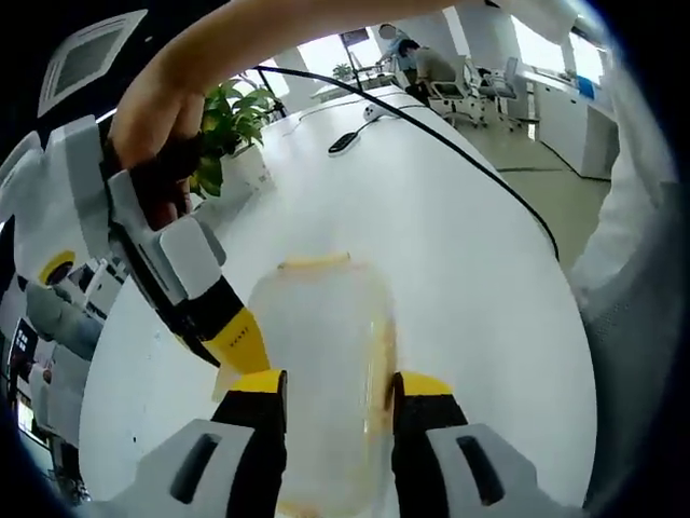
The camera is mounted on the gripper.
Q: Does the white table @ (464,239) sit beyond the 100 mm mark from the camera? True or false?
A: True
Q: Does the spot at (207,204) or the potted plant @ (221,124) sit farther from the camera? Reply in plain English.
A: Between the spot at (207,204) and the potted plant @ (221,124), the more distant from the lens is the spot at (207,204).
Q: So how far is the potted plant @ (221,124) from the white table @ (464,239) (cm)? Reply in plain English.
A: Straight-line distance, the potted plant @ (221,124) to the white table @ (464,239): 47.5 cm.
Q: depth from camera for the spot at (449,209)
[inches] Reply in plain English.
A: In this image, the depth of the spot at (449,209) is roughly 10.4 in.
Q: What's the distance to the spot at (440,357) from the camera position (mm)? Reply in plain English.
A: The range from the camera to the spot at (440,357) is 166 mm.
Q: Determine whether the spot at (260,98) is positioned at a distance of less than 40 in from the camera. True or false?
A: True
